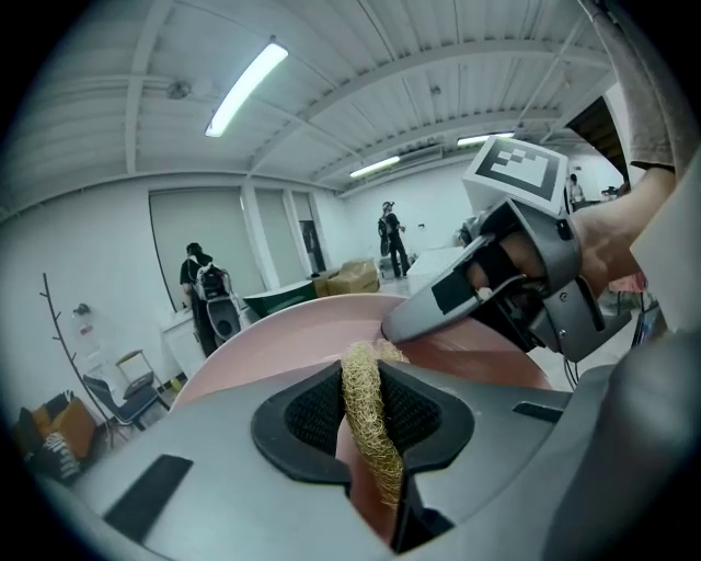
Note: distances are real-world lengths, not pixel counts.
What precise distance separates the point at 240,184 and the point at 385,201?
3.657m

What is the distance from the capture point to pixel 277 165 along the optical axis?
8.994 ft

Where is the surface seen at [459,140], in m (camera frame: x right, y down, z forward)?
(1.952, -2.648, 2.306)

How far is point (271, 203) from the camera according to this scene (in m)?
3.045

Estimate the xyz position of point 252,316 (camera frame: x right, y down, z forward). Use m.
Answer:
(-1.680, 0.590, 2.386)

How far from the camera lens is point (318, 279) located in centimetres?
302.4

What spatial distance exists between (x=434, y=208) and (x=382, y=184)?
1.616 m

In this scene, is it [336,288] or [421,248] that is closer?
[336,288]

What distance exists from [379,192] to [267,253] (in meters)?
3.522

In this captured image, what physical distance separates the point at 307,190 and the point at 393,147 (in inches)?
88.70

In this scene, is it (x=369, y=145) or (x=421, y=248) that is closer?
(x=369, y=145)

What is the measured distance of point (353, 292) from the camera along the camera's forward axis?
8.852 ft

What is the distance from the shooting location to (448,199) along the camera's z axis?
3.786 m

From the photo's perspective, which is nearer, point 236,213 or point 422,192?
point 236,213

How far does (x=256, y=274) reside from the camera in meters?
2.749

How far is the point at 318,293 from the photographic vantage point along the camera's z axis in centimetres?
308.6

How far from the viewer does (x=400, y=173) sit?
12.431 feet
